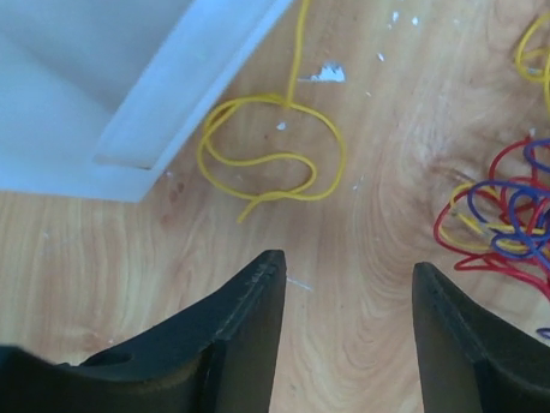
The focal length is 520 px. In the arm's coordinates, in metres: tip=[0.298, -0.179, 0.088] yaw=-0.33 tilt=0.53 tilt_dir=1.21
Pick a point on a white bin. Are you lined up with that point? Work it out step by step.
White bin: pixel (31, 75)
Where the gripper would land: (347, 186)
Offset right in the image ≈ -0.113 m
Offset up in the image ≈ 0.047 m
Image right, in the arm's axes = (cos(yaw), sin(yaw)) = (cos(-0.33), sin(-0.33)) = (0.946, -0.324)
Image up, in the arm's axes = (-sin(yaw), cos(yaw)) = (0.324, 0.946)
Move = offset right × image right + offset up × image up = -0.113 × (0.946, -0.324) + 0.047 × (0.324, 0.946) = (-0.092, 0.081) m
New position = tip + move = (0.298, -0.179) + (-0.092, 0.081) = (0.206, -0.098) m
Distance to move = √((-0.092)² + 0.081²) = 0.123 m
Lined up (within 0.02 m)? 0.123 ≥ 0.02, so no
